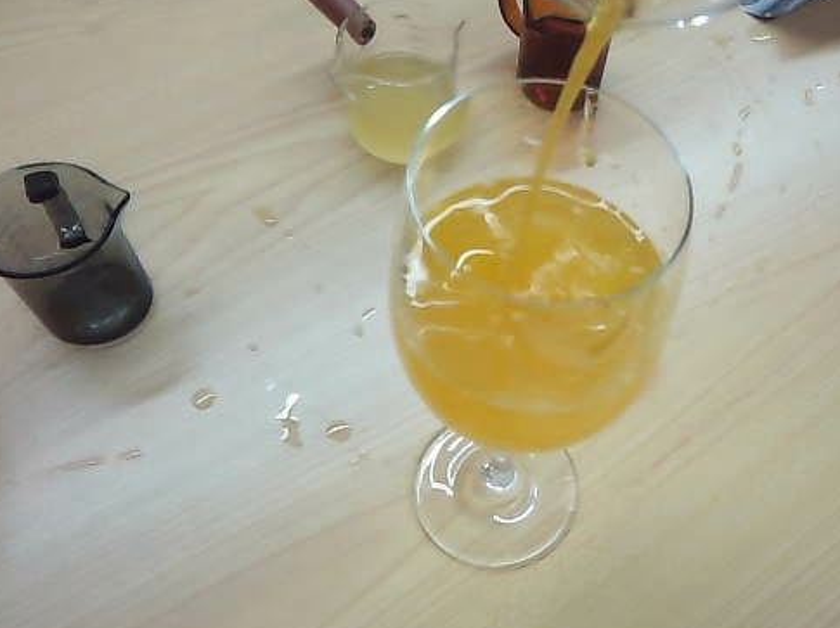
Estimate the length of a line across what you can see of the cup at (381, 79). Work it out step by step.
Real size: about 6.2 cm
Endpoints: (334, 74), (454, 87)
Size in pixels = sqrt((454 - 334)^2 + (87 - 74)^2) = 121 px
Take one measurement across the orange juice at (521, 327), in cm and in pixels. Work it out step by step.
Real size: about 7.5 cm
Endpoints: (470, 437), (586, 191)
Size in pixels = sqrt((586 - 470)^2 + (437 - 191)^2) = 272 px
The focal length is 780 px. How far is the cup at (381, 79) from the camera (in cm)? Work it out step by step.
Distance = focal length * real size / size in pixels = 780 * 6.2 / 121 = 40.0 cm
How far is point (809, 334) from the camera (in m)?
0.407
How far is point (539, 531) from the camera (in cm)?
34.5
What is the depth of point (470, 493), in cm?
34.9
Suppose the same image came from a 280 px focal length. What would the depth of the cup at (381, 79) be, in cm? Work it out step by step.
Distance = focal length * real size / size in pixels = 280 * 6.2 / 121 = 14.3 cm
